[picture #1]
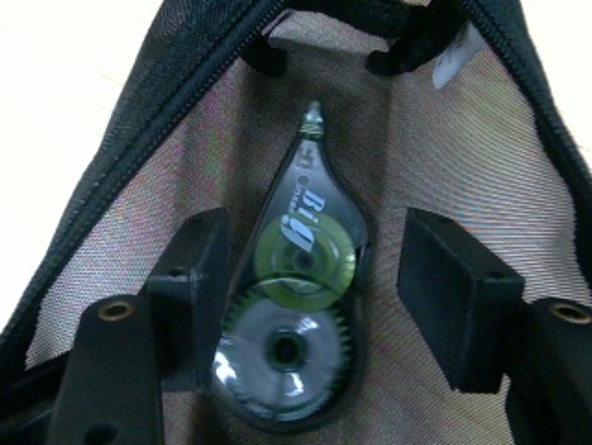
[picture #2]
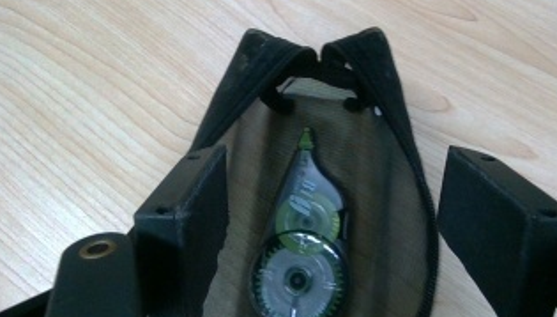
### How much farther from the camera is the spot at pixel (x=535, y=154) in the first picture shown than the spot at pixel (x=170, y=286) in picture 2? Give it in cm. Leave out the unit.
7.3

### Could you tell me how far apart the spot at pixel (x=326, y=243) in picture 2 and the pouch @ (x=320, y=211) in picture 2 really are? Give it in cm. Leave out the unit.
1.7

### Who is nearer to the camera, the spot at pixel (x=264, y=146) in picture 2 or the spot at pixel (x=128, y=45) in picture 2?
spot at pixel (x=264, y=146) in picture 2

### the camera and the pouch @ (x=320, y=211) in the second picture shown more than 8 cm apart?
Yes

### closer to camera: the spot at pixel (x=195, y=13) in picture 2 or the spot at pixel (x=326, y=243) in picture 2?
spot at pixel (x=326, y=243) in picture 2

